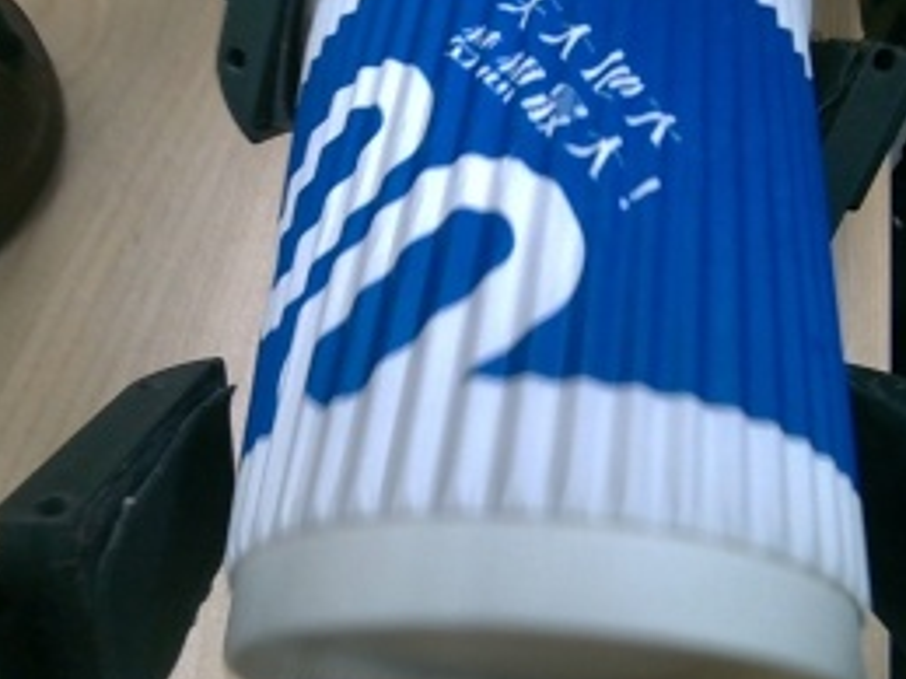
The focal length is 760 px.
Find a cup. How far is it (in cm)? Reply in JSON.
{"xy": [536, 292], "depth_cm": 5.3}
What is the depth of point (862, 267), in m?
0.197
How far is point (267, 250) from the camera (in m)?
0.182
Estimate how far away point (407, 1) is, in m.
0.075
